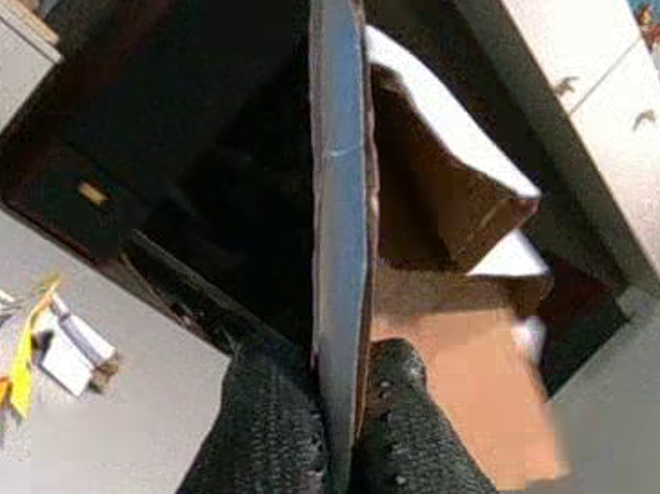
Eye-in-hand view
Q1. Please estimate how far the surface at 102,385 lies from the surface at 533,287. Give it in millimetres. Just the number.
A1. 497

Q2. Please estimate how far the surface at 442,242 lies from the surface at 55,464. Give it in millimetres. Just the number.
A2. 375

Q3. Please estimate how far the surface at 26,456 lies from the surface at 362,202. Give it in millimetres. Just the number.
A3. 408

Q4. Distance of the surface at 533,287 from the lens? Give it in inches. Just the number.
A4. 6.8

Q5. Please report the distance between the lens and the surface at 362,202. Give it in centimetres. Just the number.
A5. 7.9

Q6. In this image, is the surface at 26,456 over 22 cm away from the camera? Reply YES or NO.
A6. YES

